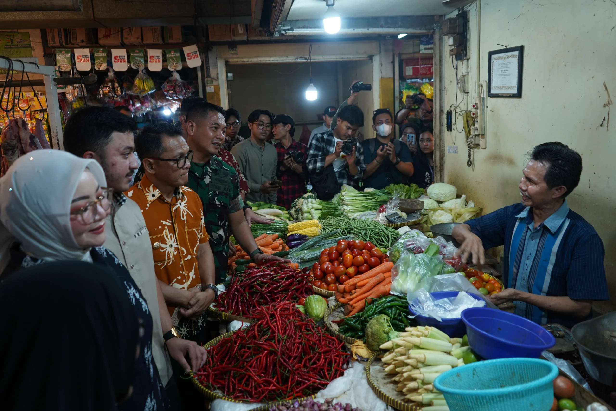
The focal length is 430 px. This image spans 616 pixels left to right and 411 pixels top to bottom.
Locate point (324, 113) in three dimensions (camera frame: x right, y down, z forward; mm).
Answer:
(312, -1759, 8320)

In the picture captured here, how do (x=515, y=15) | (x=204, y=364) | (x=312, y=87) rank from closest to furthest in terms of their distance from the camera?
(x=204, y=364)
(x=515, y=15)
(x=312, y=87)

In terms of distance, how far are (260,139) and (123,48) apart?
11.3ft

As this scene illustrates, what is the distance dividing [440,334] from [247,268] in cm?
200

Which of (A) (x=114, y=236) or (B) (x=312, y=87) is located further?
(B) (x=312, y=87)

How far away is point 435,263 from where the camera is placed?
121 inches

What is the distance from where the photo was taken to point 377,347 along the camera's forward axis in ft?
7.74

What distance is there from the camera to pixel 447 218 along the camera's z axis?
205 inches

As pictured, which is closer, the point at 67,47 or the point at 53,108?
the point at 53,108

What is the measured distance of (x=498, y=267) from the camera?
15.4 feet

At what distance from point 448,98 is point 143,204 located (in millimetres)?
4609

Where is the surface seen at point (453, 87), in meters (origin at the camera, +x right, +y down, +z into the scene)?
(1.93, -1.56, 5.76)

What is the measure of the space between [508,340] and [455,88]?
4.39 m

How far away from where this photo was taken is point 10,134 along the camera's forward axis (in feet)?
14.2

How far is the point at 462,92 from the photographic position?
5.48 meters

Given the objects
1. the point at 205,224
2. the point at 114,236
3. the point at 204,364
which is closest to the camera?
the point at 114,236

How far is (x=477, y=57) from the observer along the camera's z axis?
16.7 ft

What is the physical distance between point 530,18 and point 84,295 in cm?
444

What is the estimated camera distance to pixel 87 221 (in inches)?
48.7

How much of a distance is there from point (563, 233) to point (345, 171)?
3.72m

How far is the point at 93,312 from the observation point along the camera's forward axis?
1096 mm

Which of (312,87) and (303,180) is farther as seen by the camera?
(312,87)

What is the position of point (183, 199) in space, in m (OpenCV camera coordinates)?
(-0.82, -0.04, 2.87)
